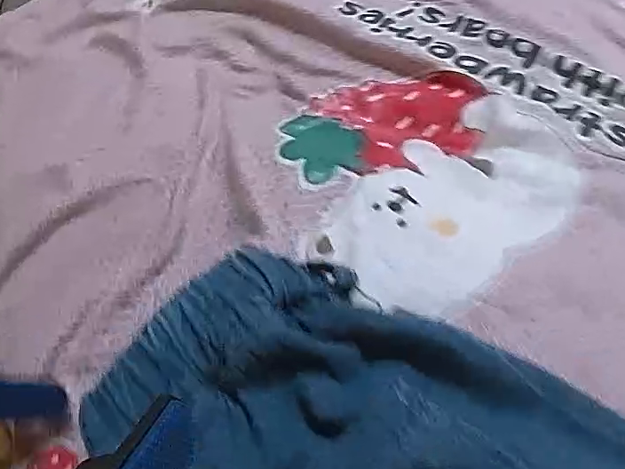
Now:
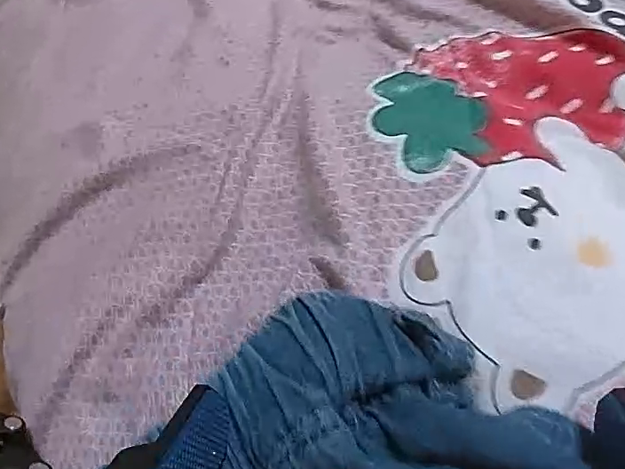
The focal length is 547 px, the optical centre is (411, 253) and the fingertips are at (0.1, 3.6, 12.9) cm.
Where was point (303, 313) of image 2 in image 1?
[241, 258]
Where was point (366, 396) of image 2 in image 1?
[289, 303]
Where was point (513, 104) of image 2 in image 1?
[385, 132]
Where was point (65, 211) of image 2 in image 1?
[40, 236]
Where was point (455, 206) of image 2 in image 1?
[343, 204]
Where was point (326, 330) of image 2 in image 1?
[259, 265]
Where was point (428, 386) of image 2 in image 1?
[330, 296]
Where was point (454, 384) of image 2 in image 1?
[343, 296]
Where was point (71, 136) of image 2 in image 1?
[38, 176]
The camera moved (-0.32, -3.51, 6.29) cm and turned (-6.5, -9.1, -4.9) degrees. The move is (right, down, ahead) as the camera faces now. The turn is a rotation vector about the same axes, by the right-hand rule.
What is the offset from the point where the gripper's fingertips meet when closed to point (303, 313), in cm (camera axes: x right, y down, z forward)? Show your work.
Same point in image 1: (241, 258)
Lens distortion: small
With the camera's turn undone = (241, 258) rotated by (6.5, 9.1, 4.9) degrees = (335, 186)
Disparity in y = 186 - 313 = -127 px
Pixels from centre = 186 - 253 = -67 px
Depth = (focal length × move down - pixels from centre × move ahead) / disparity = (547 × (-3.51) - (-67) × 6.29) / (-127) = (-1919.97 - (-421.43)) / (-127) = -1498.54 / (-127) = 11.8 cm
Right of the camera = (x - centre x) × depth / focal length = (303 - 411) × 11.8 / 547 = -2.3 cm
Down from the camera = (y - centre y) × depth / focal length = (313 - 253) × 11.8 / 547 = 1.3 cm
From the fingertips = (right, down, depth) - fingertips = (-2.3, 1.3, 11.8) - (0.1, 3.6, 12.9) = (-2.4, -2.3, -1.1) cm
Would closing now pinch that exact spot? no
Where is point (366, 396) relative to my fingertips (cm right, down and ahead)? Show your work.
Same point in image 1: (289, 303)
Lens distortion: small
With the camera's turn undone = (289, 303) rotated by (6.5, 9.1, 4.9) degrees = (377, 234)
Disparity in y = 234 - 396 = -162 px
Pixels from centre = 234 - 253 = -19 px
Depth = (focal length × move down - pixels from centre × move ahead) / disparity = (547 × (-3.51) - (-19) × 6.29) / (-162) = (-1919.97 - (-119.51)) / (-162) = -1800.46 / (-162) = 11.1 cm
Right of the camera = (x - centre x) × depth / focal length = (366 - 411) × 11.1 / 547 = -0.9 cm
Down from the camera = (y - centre y) × depth / focal length = (396 - 253) × 11.1 / 547 = 2.9 cm
From the fingertips = (right, down, depth) - fingertips = (-0.9, 2.9, 11.1) - (0.1, 3.6, 12.9) = (-1.0, -0.7, -1.8) cm
Would closing now pinch that exact spot? maybe
